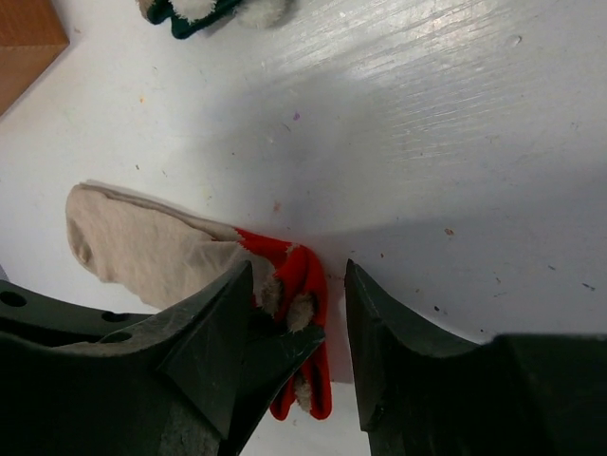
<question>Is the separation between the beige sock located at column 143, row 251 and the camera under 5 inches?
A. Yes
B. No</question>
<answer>B</answer>
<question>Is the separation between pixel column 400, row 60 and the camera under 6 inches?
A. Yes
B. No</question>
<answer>A</answer>
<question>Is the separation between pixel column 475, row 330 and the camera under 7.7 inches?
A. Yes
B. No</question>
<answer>A</answer>
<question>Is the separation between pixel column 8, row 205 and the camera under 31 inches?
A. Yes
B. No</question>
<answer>A</answer>
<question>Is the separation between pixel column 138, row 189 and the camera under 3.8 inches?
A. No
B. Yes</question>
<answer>A</answer>
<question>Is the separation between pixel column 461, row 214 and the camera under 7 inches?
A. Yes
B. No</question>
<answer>A</answer>
